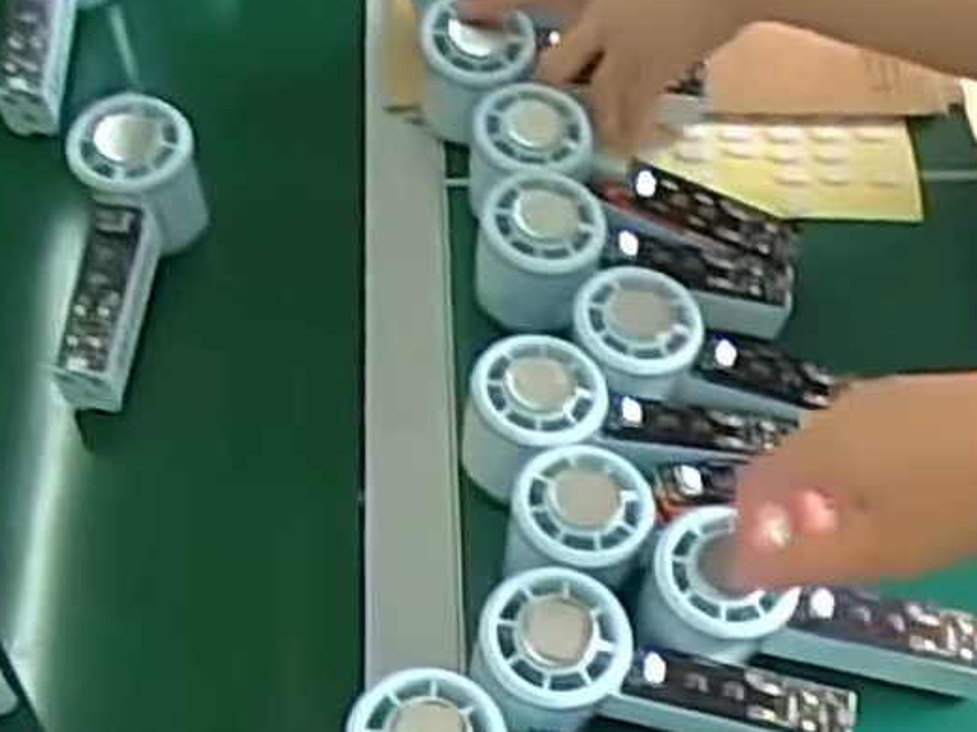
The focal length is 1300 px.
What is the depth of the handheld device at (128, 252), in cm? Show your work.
Edges: (136, 93), (118, 413)
Physical size: about 15.2 cm
Size in the image = sqrt((136 - 118)^2 + (413 - 93)^2) = 321 px
Depth = focal length * physical size / size in the image = 1300 * 15.2 / 321 = 61.6 cm
